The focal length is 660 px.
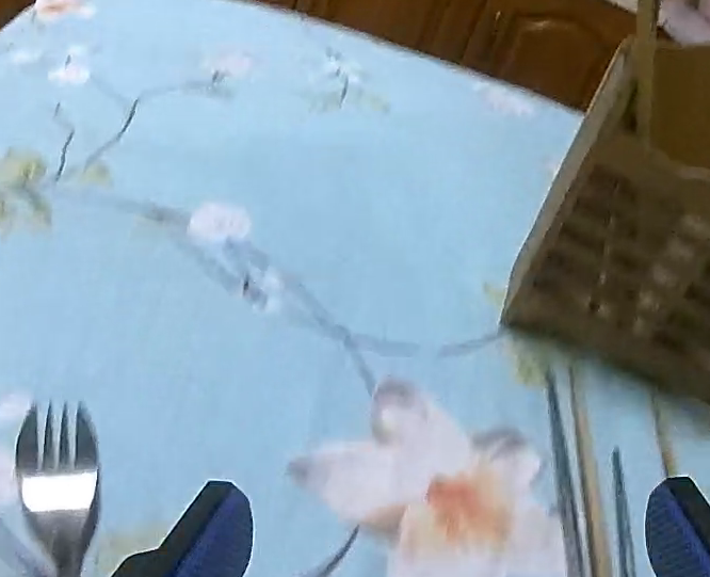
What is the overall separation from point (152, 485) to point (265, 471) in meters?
0.040

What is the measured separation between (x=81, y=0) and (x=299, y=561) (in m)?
0.478

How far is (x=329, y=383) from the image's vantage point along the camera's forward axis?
260 millimetres

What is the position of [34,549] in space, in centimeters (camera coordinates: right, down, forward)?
(-10.0, 7.7, 17.3)

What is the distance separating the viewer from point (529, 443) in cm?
26.5

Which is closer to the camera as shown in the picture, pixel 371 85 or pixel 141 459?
pixel 141 459

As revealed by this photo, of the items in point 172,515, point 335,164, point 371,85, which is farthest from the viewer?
point 371,85

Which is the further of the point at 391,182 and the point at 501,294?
the point at 391,182

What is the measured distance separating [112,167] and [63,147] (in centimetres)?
3.4

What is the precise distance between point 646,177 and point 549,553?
159 millimetres

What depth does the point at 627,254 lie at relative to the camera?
11.01 inches

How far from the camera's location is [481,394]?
0.279m

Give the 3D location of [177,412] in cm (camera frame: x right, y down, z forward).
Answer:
(-6.4, 4.3, 22.8)

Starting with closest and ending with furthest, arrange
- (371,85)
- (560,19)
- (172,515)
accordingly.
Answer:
1. (172,515)
2. (371,85)
3. (560,19)

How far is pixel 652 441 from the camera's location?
0.933 ft

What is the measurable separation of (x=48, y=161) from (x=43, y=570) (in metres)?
0.215

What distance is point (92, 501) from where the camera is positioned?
7.52 inches

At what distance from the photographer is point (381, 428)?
9.83 inches

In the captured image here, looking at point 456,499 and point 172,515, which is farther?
point 456,499

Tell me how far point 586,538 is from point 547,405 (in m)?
0.068

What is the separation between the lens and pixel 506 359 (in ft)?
0.985

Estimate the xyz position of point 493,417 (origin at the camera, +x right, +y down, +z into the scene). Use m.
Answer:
(0.058, 0.054, 0.270)

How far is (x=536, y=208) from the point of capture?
16.54 inches
